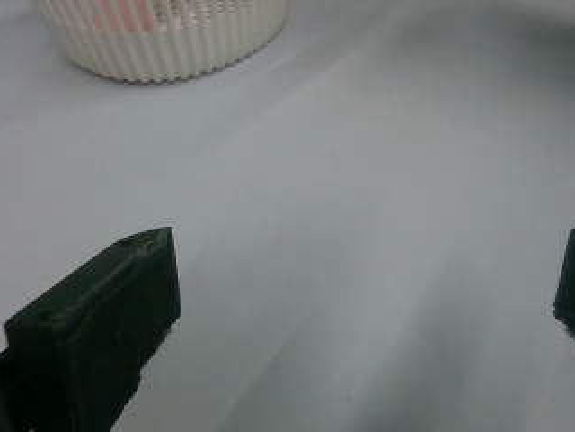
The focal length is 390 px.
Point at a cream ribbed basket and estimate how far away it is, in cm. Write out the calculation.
Pixel: (142, 40)
Edge pixels: (56, 41), (268, 41)
Apparent size = 268 - 56 = 212 px
Real size ~ 11.6 cm
Distance from the camera = focal length * real size / apparent size = 390 * 11.6 / 212 = 21.3 cm
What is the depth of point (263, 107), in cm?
21.9
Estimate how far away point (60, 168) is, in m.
0.180
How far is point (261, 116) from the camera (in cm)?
21.4
